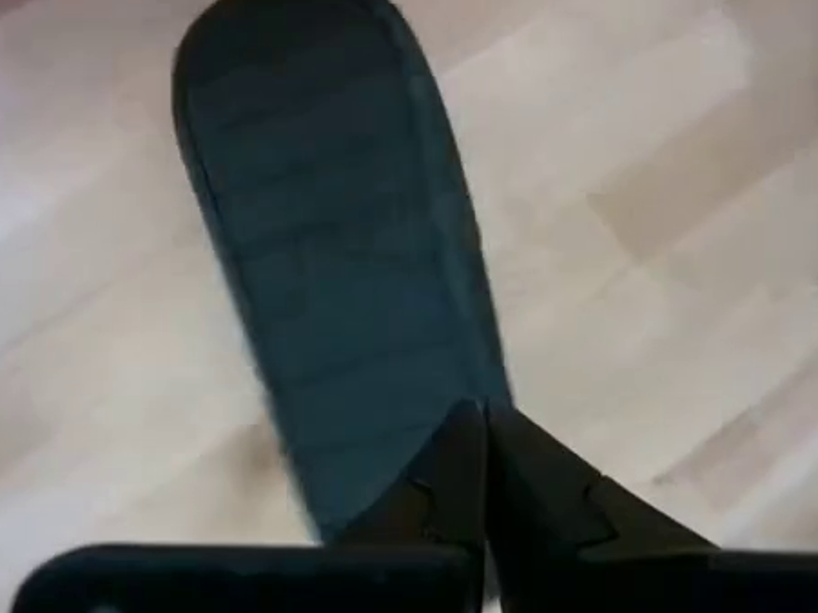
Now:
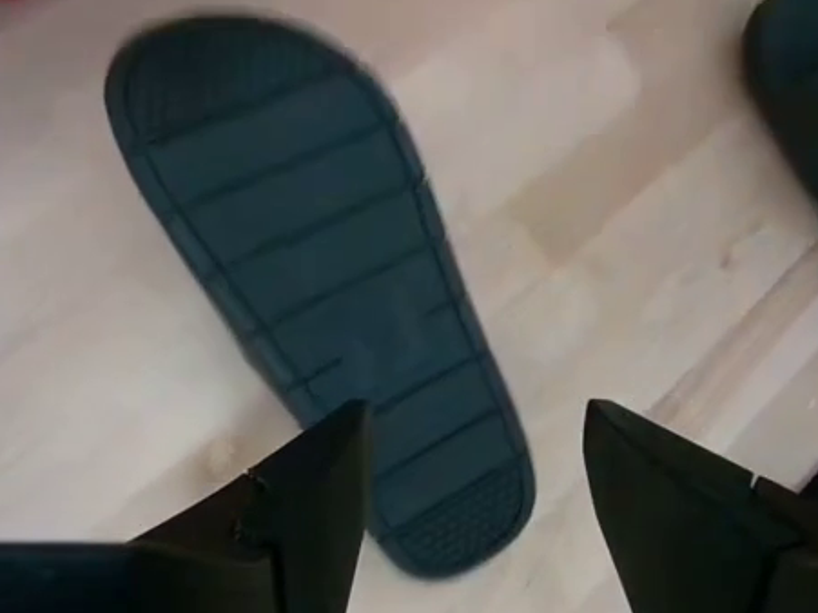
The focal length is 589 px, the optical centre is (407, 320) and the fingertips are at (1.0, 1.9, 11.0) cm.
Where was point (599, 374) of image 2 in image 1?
[670, 381]
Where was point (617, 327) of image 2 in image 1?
[697, 333]
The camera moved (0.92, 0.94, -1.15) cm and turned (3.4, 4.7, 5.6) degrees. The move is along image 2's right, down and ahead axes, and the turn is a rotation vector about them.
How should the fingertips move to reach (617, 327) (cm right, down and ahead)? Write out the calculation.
Same point in image 1: (697, 333)
Lens distortion: small
Without the rotation = (697, 333) rotated by (-3.4, -4.7, -5.6) degrees = (641, 342)
Disparity in x = 641 − 617 = 24 px
Pixels from centre = 641 − 407 = 234 px
Depth = (focal length × move right − pixels from centre × move ahead) ÷ disparity = (589 × 0.92 − 234 × (-1.15)) ÷ 24 = (541.88 − (-269.1)) ÷ 24 = 810.98 ÷ 24 = 33.8 cm
Right of the camera = (x − centre x) × depth ÷ focal length = (617 − 407) × 33.8 ÷ 589 = 12.1 cm
Down from the camera = (y − centre y) × depth ÷ focal length = (327 − 320) × 33.8 ÷ 589 = 0.4 cm
Offset = (right, down, depth) − fingertips = (12.1, 0.4, 33.8) − (1.0, 1.9, 11.0) = (11.1, -1.5, 22.8) cm
Between the fingers? no
